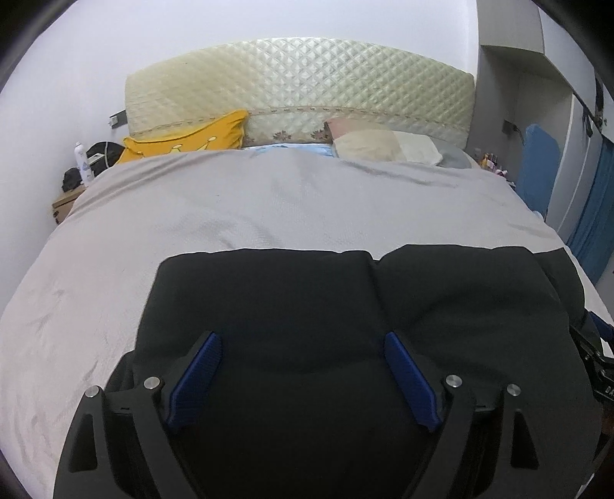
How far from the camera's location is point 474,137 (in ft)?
2.931

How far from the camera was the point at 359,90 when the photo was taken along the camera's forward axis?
77.9 cm

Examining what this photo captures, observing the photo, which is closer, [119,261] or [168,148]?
[119,261]

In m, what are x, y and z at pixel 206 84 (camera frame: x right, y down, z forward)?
(-0.418, -0.786, 0.718)

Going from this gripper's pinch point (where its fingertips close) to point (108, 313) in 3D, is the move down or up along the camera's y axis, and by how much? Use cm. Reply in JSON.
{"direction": "down", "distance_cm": 3.3}

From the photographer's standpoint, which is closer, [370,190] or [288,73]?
[370,190]

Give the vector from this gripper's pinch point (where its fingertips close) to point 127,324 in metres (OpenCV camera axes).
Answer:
(-0.240, 0.043, 0.119)

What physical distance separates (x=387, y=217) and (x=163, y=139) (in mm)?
945

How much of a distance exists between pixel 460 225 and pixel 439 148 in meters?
0.499

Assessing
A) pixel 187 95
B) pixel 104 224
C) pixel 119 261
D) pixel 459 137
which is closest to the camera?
pixel 119 261

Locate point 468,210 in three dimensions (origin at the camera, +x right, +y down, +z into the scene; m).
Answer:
(0.411, -0.144, 0.472)

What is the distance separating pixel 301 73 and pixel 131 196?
81.0 centimetres

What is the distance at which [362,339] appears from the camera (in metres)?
0.120

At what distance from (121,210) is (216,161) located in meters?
0.314

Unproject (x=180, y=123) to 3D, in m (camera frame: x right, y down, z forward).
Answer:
(-0.558, -0.655, 0.813)

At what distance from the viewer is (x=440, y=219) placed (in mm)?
446

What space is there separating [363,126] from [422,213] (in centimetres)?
54.8

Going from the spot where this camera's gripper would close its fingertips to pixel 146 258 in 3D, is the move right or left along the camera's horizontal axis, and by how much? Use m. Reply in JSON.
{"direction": "left", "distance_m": 0.276}

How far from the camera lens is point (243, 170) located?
57.5 cm

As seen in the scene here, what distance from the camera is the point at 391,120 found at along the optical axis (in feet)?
2.821

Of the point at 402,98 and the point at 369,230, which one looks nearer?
the point at 369,230

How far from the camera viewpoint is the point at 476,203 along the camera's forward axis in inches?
19.47

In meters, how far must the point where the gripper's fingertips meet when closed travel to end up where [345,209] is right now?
0.372

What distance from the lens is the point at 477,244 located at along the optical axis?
15.25 inches

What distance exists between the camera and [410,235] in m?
0.406

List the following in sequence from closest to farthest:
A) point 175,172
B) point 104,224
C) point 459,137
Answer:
point 104,224 < point 175,172 < point 459,137

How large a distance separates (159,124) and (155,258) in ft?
2.931
